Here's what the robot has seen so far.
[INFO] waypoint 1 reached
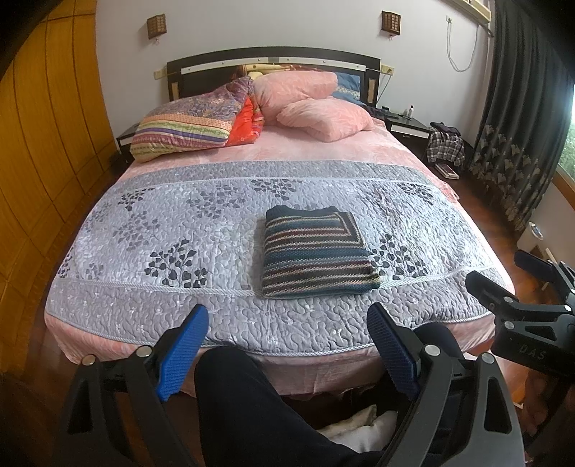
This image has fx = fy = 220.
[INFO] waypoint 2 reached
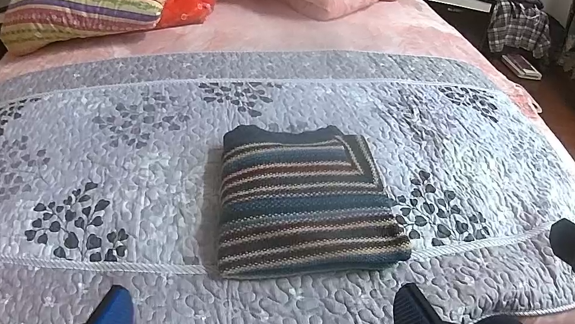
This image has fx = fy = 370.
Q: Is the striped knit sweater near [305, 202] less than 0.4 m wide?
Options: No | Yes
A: Yes
